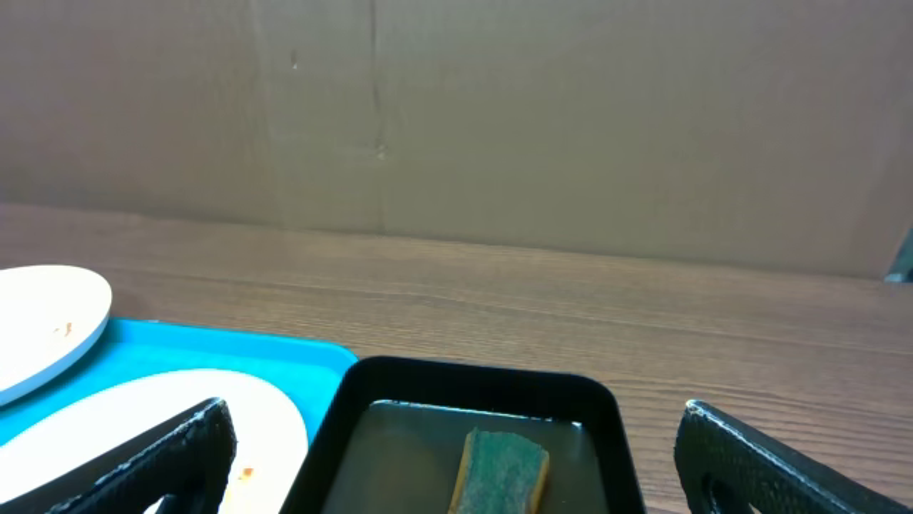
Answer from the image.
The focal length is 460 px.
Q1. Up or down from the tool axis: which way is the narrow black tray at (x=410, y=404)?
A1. down

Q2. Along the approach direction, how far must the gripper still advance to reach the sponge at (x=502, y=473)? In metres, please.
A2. ~0.12 m

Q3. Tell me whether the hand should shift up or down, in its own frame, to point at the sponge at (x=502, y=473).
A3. down

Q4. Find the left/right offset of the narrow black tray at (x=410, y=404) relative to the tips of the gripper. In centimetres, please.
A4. left by 3 cm

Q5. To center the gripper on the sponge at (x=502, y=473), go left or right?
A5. right

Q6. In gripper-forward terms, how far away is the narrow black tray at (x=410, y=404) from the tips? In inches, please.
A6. ~8 in

